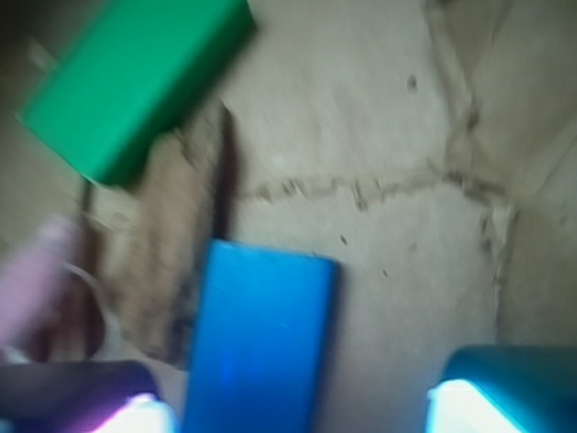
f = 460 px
The spot at (305,275) from the green block located at (140,61), distance, in inches? Answer in a sentence.
=> As the crow flies, the spot at (305,275) to the green block located at (140,61) is 2.7 inches.
The spot at (356,54) from the spot at (195,344), distance, in inches? Answer in a sentence.
=> As the crow flies, the spot at (356,54) to the spot at (195,344) is 3.2 inches.
The spot at (364,290) from the blue block located at (257,380), distance, in inches? Answer in a sentence.
=> As the crow flies, the spot at (364,290) to the blue block located at (257,380) is 1.3 inches.
The spot at (110,109) from the spot at (91,265), distance, in inches? Answer in a sentence.
=> As the crow flies, the spot at (110,109) to the spot at (91,265) is 1.7 inches.
Can you tell if the spot at (356,54) is more than 2 inches away from the camera? Answer yes or no.
=> Yes
the blue block located at (257,380) further than 9.6 inches from cam
Answer yes or no.
=> No
